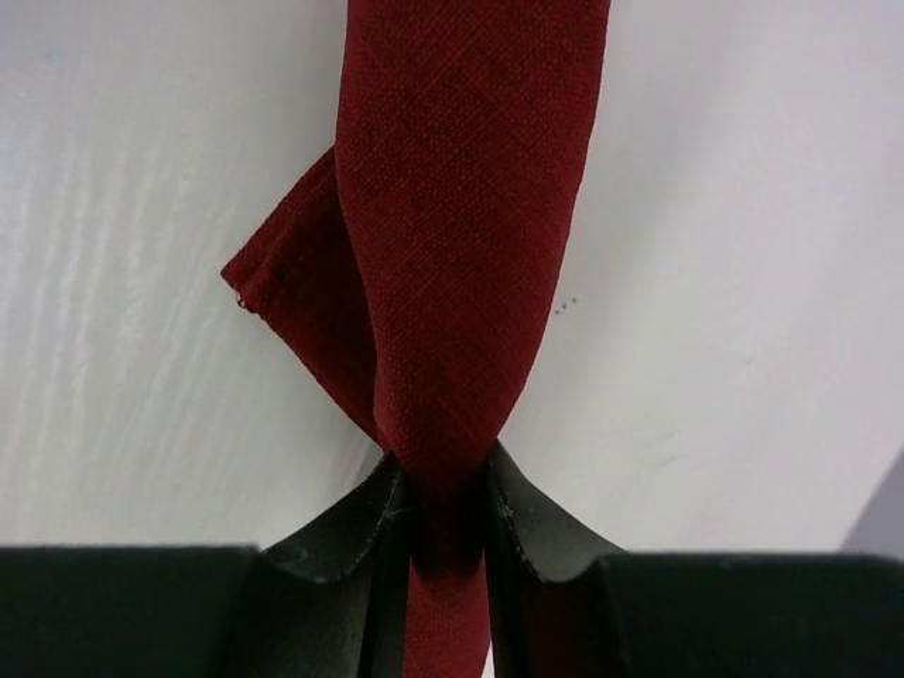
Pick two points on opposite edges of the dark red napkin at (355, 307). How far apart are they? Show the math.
True size ~ 7.4 cm
Opposite edges: (228, 282), (538, 345)
Size in the image = sqrt((538 - 228)**2 + (345 - 282)**2) = 316 px
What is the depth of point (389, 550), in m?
0.096
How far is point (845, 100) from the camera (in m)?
0.208
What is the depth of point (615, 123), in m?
0.164
